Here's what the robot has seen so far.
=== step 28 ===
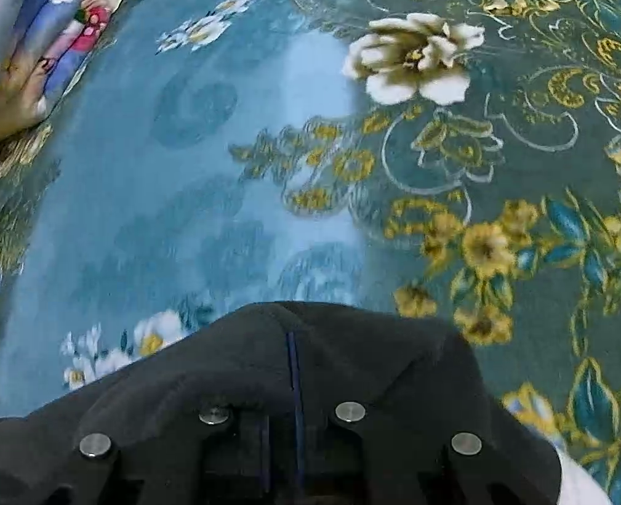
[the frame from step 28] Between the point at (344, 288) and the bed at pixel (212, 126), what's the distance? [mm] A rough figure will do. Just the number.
264
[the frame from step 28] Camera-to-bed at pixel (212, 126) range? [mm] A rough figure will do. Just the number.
426
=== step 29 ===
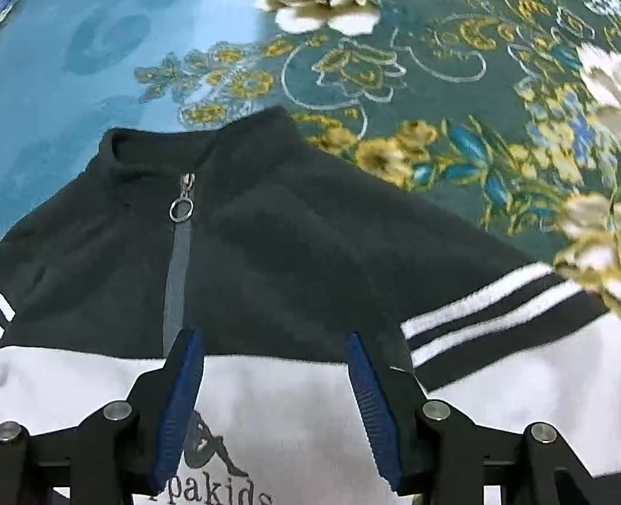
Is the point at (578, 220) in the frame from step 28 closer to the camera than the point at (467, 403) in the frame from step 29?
Nope
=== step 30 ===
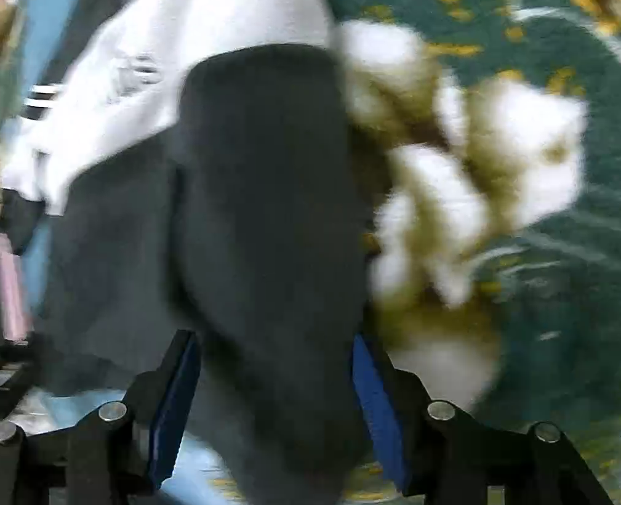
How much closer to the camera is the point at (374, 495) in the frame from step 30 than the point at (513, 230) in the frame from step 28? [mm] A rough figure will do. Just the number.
110
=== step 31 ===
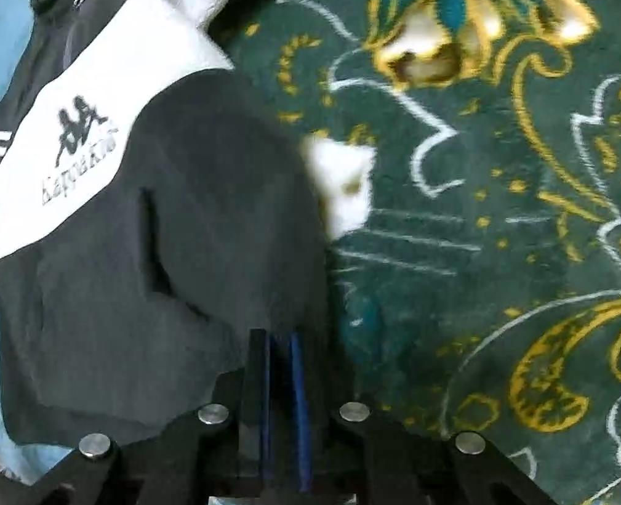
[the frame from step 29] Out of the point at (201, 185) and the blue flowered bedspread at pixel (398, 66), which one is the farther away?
blue flowered bedspread at pixel (398, 66)
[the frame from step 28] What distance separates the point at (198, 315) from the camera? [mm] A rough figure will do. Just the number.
331
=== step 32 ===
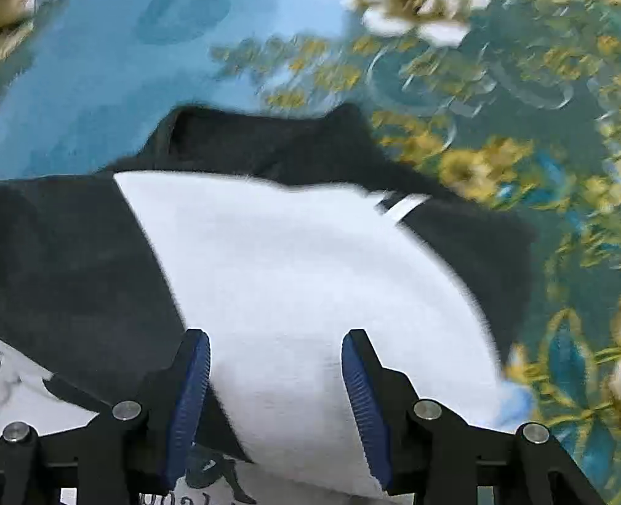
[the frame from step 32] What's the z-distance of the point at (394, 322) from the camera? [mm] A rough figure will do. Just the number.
150
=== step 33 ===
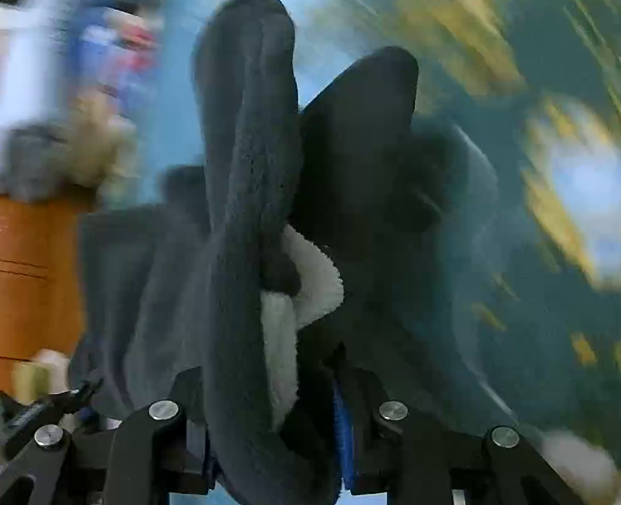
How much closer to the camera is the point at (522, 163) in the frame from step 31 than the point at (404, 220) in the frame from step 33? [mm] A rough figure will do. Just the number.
121
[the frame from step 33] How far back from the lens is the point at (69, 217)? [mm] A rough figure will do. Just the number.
1028
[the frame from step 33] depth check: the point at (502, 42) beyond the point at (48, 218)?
Nope
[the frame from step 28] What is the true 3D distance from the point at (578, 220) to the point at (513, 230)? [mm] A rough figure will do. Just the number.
57
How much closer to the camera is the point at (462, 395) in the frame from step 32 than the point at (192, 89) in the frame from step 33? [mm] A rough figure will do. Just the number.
481
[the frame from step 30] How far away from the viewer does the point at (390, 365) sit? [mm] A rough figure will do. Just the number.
98
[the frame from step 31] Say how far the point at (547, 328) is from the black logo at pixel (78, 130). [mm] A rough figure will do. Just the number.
286
